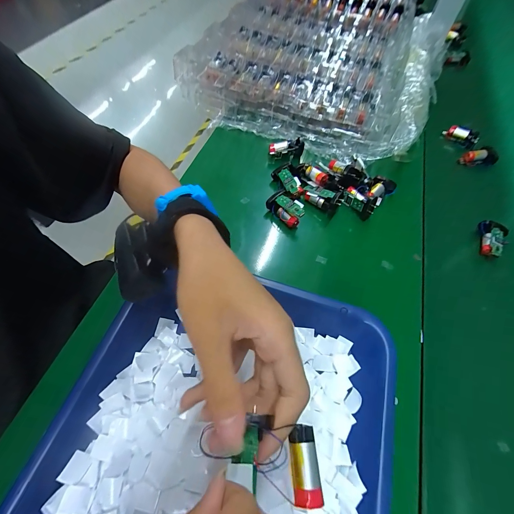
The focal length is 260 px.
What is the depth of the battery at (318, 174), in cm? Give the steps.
Opposite edges: (306, 168), (326, 182)
Actual span ~ 3.4 cm
Span in the image = sqrt((326 - 306)**2 + (182 - 168)**2) = 24 px
Depth = focal length * actual span / span in the image = 260 * 3.4 / 24 = 36.8 cm
